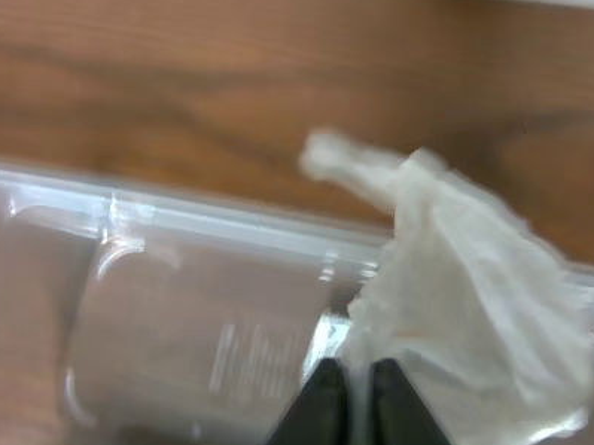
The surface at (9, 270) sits 313 mm from the camera.
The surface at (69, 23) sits 339 mm from the camera.
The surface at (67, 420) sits 285 mm from the camera.
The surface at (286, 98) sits 292 mm from the camera.
